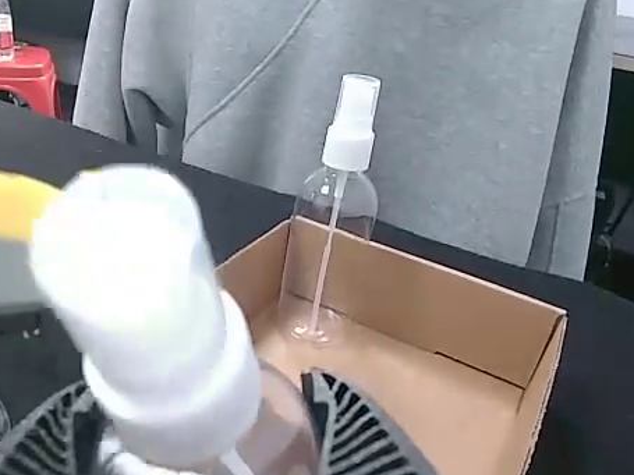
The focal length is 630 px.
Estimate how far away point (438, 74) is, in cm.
55.9
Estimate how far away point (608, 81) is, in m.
0.55
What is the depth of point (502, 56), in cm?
54.0
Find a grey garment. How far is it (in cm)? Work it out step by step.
Location: (347, 49)
Edges: (90, 25), (606, 119)
Size in pixels = √((606 − 90)² + (119 − 25)²) = 524 px
Physical size ≈ 48.9 cm
Depth = focal length × physical size / size in pixels = 630 × 48.9 / 524 = 58.8 cm
